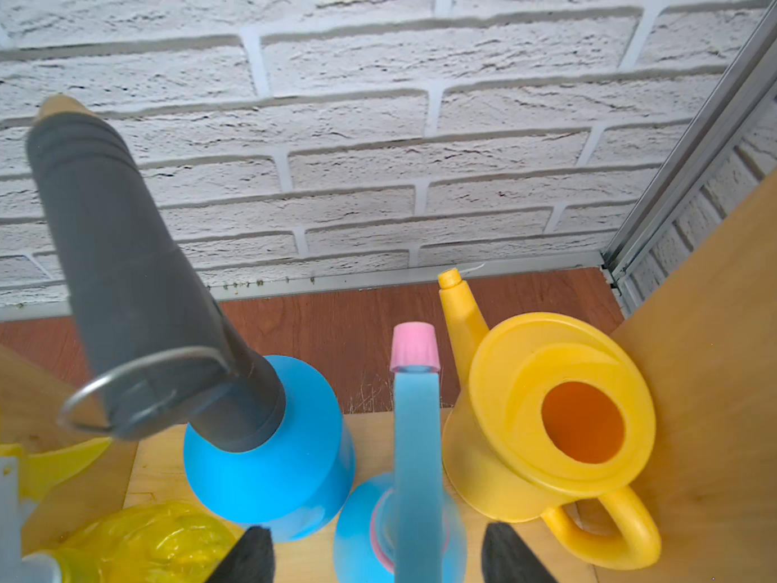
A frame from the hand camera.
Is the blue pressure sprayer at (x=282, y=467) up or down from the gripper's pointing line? Down
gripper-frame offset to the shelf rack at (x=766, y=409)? Right 0.141 meters, up 0.002 meters, forward 0.051 meters
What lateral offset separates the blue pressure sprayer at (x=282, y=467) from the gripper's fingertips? Left 0.051 meters
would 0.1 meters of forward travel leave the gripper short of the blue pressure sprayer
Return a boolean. False
